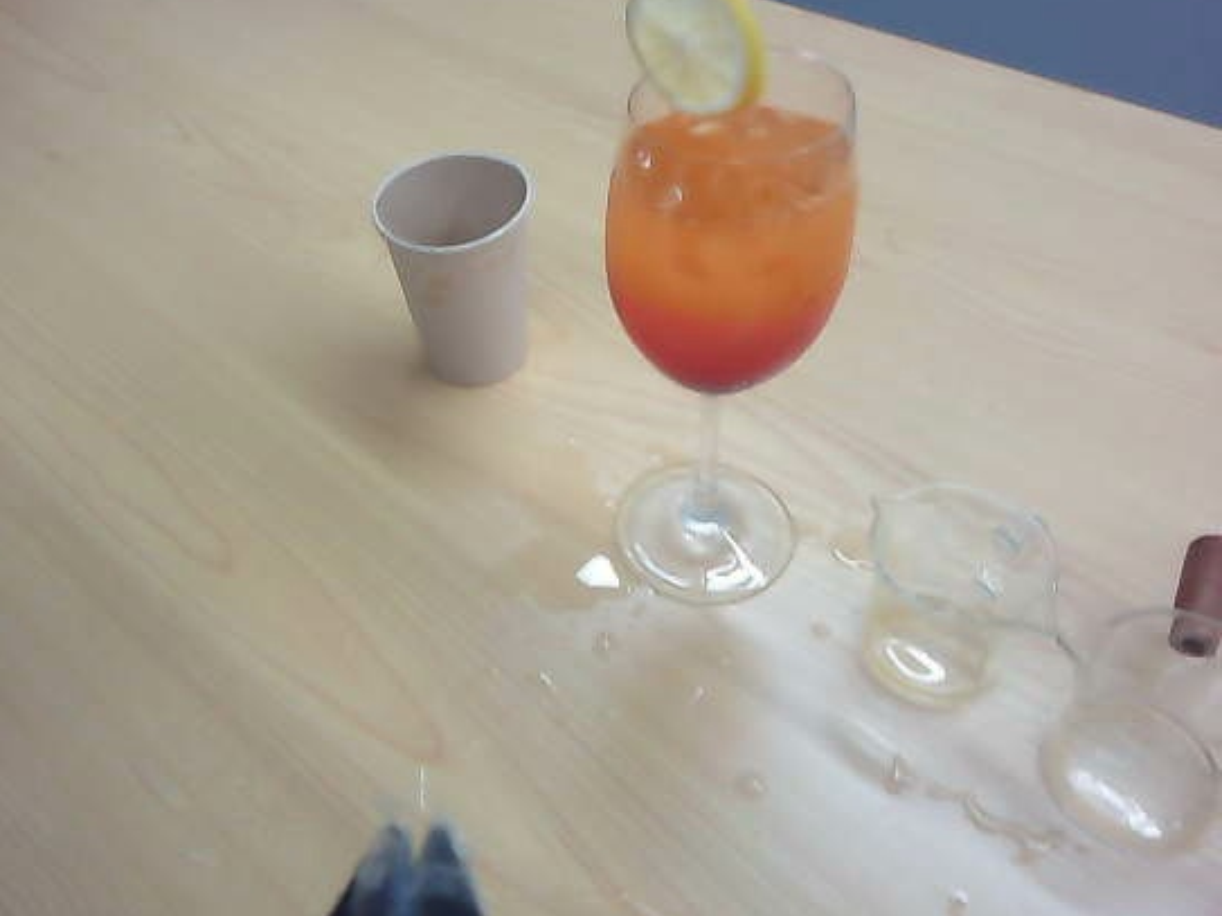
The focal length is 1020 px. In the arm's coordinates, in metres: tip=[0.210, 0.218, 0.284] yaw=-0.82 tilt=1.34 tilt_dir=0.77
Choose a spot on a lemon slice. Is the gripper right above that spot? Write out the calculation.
Lemon slice: pixel (694, 34)
Going straight down, the gripper lands: below the picture
Error right in the picture ≈ 0.054 m
Error up in the picture ≈ 0.264 m
Picture right, in the arm's axes = (cos(yaw), sin(yaw)) = (cos(-0.82), sin(-0.82)) = (0.682, -0.731)
Picture up, in the arm's axes = (-sin(yaw), cos(yaw)) = (0.731, 0.682)
Move = error right × picture right + error up × picture up = 0.054 × (0.682, -0.731) + 0.264 × (0.731, 0.682) = (0.230, 0.141) m
Goal = tip + move = (0.210, 0.218) + (0.230, 0.141) = (0.440, 0.359) m
Distance to move = √(0.230² + 0.141²) = 0.270 m
Lined up (within 0.02 m)? 0.270 ≥ 0.02, so no
